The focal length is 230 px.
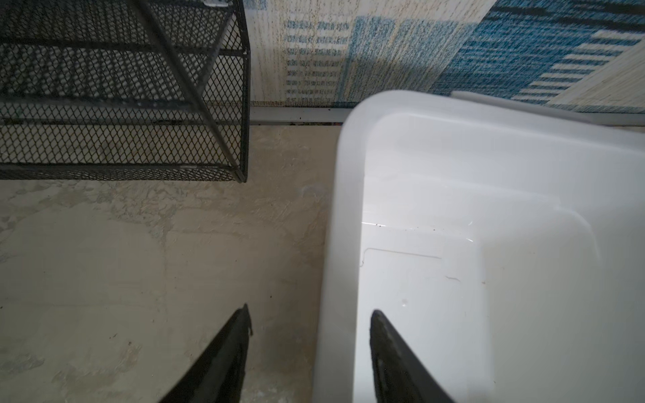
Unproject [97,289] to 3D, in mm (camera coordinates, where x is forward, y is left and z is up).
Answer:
(226, 212, -90)

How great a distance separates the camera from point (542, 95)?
0.337 meters

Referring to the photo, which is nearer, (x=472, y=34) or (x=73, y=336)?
(x=73, y=336)

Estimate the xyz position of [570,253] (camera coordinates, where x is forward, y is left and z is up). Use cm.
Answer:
(18.3, -21.2, -4.5)

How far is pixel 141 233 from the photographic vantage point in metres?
0.243

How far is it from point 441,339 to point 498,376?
5.8 cm

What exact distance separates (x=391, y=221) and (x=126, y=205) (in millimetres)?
291

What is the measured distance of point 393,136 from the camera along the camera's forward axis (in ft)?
0.401

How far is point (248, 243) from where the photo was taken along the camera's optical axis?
0.250m

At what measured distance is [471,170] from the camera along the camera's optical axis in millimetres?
149

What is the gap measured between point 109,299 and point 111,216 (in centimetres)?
8.0

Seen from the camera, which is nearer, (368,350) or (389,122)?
(389,122)

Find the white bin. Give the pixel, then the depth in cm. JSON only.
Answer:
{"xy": [348, 157], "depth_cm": 9.9}

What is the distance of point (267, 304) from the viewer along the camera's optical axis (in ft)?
0.775

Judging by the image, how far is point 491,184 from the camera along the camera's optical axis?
162mm

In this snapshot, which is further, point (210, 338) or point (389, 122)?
point (210, 338)

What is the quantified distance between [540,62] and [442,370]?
0.357 metres

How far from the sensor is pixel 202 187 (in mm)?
262
